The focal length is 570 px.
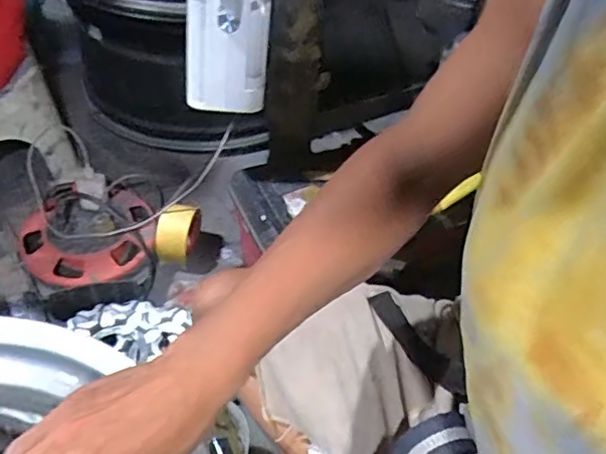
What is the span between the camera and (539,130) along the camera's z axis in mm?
290

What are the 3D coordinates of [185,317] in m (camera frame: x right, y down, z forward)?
(-0.173, 0.134, 0.836)

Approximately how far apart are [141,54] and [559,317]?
3.065 ft

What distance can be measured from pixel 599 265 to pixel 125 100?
1.079 metres

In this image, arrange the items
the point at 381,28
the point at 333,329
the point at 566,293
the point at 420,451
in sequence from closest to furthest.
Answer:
the point at 566,293 → the point at 420,451 → the point at 333,329 → the point at 381,28

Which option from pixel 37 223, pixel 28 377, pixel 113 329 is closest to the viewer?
pixel 28 377

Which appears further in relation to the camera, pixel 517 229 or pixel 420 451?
pixel 420 451

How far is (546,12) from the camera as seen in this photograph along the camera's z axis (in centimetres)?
27.3

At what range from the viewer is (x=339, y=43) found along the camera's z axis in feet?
4.237

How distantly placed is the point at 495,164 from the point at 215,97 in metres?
0.457

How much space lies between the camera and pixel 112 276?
2.776 feet

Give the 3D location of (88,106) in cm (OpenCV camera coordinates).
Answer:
(-43.5, -24.4, 115.6)

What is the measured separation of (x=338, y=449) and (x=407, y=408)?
8.4 cm

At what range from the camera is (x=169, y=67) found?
40.55 inches

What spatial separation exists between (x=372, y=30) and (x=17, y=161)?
2.619ft

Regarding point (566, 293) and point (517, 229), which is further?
point (517, 229)

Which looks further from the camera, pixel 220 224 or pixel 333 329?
pixel 220 224

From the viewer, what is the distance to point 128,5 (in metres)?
0.911

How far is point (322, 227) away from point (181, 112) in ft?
2.592

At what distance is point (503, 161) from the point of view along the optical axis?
32.0 centimetres

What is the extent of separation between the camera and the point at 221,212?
3.340ft

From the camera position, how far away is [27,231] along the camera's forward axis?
912mm

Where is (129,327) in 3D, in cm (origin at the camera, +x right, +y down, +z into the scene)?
(-24.9, 14.5, 81.6)
